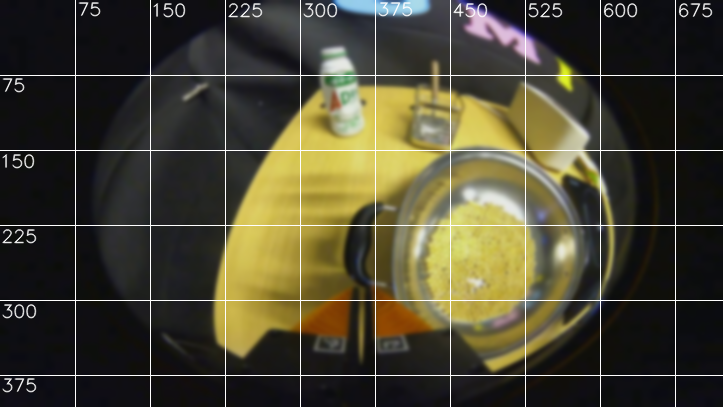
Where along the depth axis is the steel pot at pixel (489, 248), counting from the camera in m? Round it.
0.19 m
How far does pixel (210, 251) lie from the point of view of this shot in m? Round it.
0.52 m
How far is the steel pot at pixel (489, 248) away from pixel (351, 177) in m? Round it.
0.23 m
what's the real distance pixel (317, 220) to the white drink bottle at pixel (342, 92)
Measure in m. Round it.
0.22 m
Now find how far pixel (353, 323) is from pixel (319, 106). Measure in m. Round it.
0.49 m
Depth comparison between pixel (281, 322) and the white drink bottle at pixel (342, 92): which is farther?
the white drink bottle at pixel (342, 92)
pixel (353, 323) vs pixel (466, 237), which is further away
pixel (466, 237)
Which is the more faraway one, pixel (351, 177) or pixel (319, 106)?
pixel (319, 106)
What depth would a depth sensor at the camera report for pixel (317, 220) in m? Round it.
0.24 m
